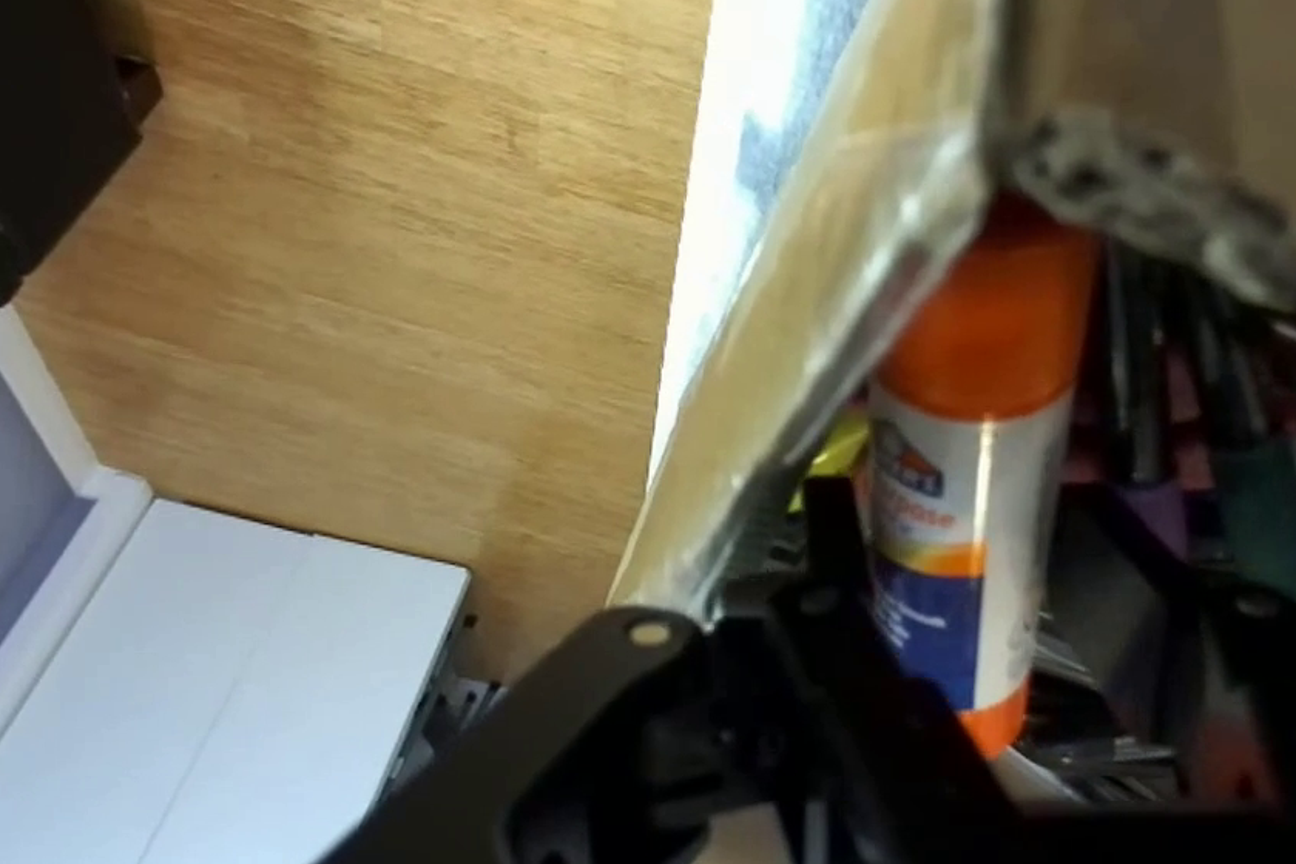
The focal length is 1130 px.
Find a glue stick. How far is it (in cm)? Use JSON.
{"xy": [975, 480], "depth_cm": 14.6}
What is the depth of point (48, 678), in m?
2.324
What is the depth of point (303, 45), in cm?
147.7
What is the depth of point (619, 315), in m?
1.787
